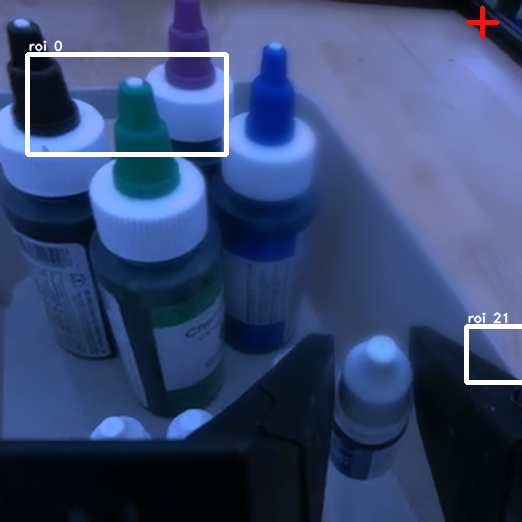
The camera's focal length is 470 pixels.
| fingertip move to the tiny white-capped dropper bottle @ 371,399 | left: 2 millimetres; down: 1 millimetre; back: 20 millimetres |
